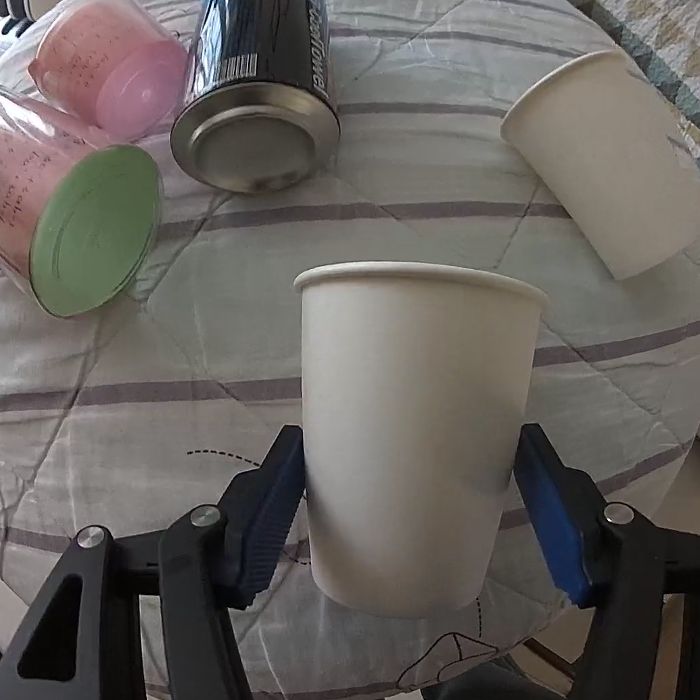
Input: 8 cm: is the white paper cup at column 415, row 358 wider than that? Write 1 for yes and 0 for no.
Output: 0
Input: How far from the camera would you say the white paper cup at column 415, row 358 is? (in cm) A rough figure will do.
Output: Close to 9 cm.
